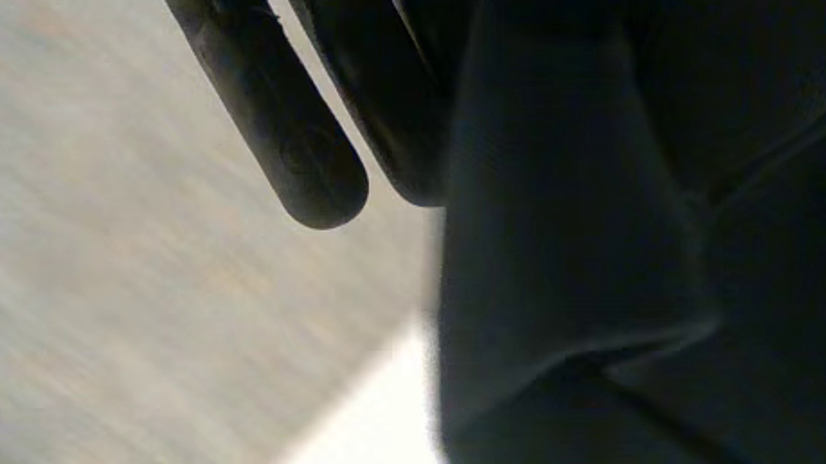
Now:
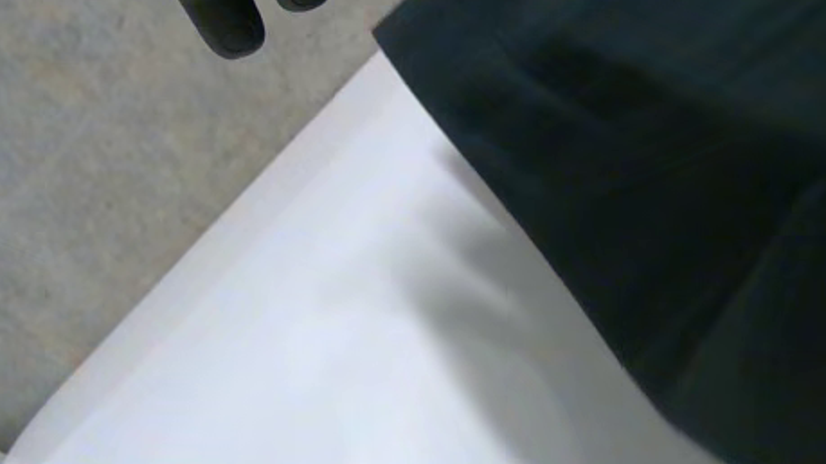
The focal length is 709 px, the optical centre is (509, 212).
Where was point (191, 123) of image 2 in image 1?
[329, 308]
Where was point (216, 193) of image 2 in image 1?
[347, 368]
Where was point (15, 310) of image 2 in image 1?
out of view
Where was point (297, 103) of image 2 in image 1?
[418, 288]
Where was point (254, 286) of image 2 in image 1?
out of view
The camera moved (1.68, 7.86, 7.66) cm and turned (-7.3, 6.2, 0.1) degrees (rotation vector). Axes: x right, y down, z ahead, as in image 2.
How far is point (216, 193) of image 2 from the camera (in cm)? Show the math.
Match in image 1: (347, 368)
Lens distortion: small
Without the rotation = (347, 368) rotated by (7.3, -6.2, -0.1) degrees = (268, 279)
Parallax in y = 279 − 193 = 86 px
Pixels from centre = 279 − 212 = 67 px
Depth = (focal length × move down − pixels from centre × move ahead) / parallax = (709 × 7.86 − 67 × 7.66) / 86 = (5572.74 − 513.22) / 86 = 5059.52 / 86 = 58.8 cm
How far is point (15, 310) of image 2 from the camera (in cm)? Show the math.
Match in image 1: out of view, so can't triangulate
Depth ≈ 54.4 cm
